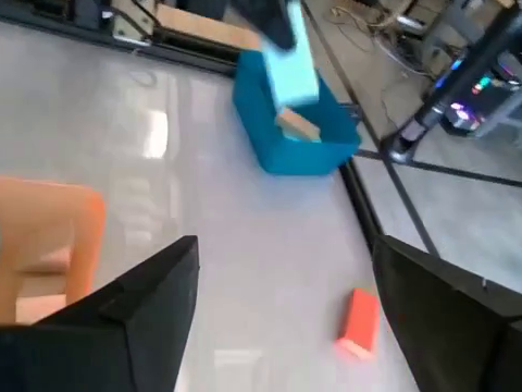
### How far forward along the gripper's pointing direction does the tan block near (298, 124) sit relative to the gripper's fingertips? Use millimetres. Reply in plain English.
Depth-wise, along the approach, the tan block near (298, 124) lies in front of the fingers by 391 mm.

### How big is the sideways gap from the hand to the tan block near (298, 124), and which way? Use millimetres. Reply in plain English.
I need to move sideways to line up with the tan block near (298, 124), and the move is 57 mm right.

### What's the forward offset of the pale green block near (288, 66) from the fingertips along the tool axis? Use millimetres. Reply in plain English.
The forward distance from the fingertips along the gripper's pointing direction to the pale green block near (288, 66) is 140 mm.

